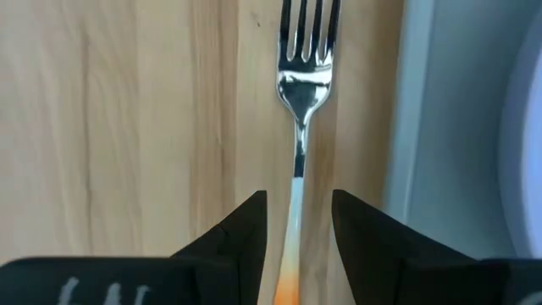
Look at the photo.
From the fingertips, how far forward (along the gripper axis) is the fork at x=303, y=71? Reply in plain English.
42 mm in the pointing direction.
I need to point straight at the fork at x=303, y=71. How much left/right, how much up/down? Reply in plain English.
Jog 4 mm to the right and 46 mm up.
